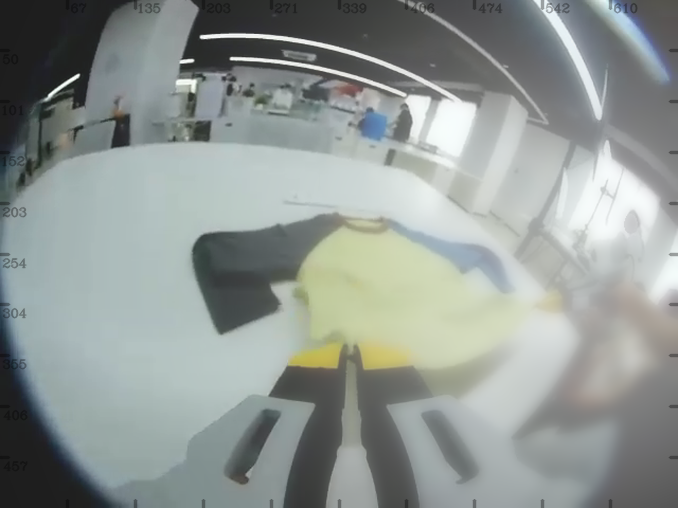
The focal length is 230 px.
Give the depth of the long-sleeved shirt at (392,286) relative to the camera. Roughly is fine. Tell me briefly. 34 centimetres, roughly.
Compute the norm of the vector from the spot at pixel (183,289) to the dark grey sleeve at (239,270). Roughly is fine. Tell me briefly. Approximately 8 centimetres.
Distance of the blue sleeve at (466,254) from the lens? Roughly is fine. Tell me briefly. Approximately 52 centimetres.
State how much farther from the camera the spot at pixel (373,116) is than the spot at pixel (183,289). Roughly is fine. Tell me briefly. It's 211 centimetres deeper.
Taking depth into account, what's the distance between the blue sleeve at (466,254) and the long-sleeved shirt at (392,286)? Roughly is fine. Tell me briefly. Estimated: 29 centimetres.
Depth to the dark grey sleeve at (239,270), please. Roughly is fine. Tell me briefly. Roughly 27 centimetres from the viewpoint.
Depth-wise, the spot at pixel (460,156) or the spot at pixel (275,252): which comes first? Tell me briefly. The spot at pixel (275,252) is in front.
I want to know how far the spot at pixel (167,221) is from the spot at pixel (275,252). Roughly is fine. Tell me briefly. I'd say 24 centimetres.
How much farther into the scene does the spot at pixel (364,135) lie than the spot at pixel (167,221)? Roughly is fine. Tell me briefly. About 217 centimetres.
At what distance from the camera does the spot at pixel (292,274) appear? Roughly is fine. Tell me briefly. 31 centimetres from the camera.
